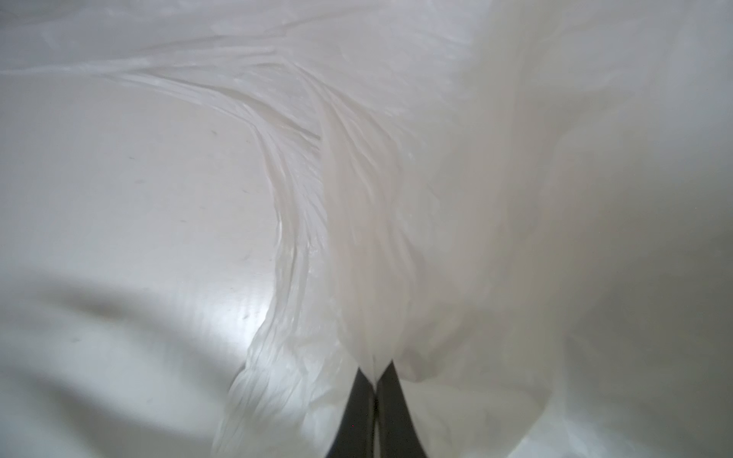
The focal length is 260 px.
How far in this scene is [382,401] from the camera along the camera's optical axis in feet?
0.239

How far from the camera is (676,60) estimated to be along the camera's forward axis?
14.0cm

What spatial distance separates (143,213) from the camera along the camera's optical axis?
14.5 centimetres

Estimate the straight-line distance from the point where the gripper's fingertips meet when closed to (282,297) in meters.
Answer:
0.072

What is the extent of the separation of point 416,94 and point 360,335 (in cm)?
12.8

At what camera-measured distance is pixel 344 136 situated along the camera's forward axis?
0.142m

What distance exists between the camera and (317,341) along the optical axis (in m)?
0.141

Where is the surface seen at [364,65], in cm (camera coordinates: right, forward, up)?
(-0.7, 14.3, 8.2)

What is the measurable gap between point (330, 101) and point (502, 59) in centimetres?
9.8

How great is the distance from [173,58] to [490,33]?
17.8 centimetres

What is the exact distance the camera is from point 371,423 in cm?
6.9

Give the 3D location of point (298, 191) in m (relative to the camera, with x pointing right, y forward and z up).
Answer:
(-0.043, 0.144, 0.016)

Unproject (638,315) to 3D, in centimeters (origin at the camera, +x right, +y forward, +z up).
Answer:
(14.4, 14.0, -4.8)

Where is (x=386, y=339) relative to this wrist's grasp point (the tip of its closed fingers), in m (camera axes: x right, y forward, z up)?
(0.007, 0.045, -0.009)

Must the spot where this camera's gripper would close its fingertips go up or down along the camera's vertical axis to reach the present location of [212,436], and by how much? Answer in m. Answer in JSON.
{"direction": "down", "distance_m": 0.061}

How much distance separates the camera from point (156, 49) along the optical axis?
146 millimetres

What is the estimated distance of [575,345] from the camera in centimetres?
14.2

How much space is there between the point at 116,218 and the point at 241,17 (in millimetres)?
128

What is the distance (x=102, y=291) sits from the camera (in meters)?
0.145

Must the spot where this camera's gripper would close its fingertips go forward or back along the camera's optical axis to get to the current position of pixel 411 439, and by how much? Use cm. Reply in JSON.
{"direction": "back", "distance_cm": 3.2}

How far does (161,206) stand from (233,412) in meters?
0.116

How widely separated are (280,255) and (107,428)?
133 mm
